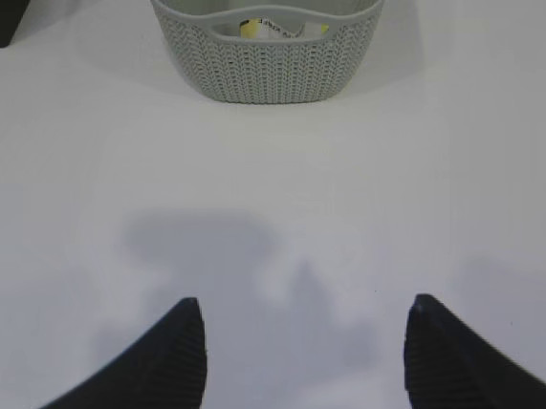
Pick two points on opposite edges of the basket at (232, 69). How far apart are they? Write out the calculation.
True size ≈ 13.0 cm
Edge pixels: (173, 52), (365, 52)
Size in pixels = 365 − 173 = 192 px
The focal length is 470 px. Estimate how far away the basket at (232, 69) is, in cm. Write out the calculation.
Distance = focal length × true size / size in pixels = 470 × 13.0 / 192 = 31.8 cm
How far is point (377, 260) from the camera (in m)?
0.307
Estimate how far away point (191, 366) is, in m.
0.104
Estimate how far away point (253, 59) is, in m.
0.301
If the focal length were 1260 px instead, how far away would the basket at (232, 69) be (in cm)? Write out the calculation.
Distance = focal length × true size / size in pixels = 1260 × 13.0 / 192 = 85.3 cm
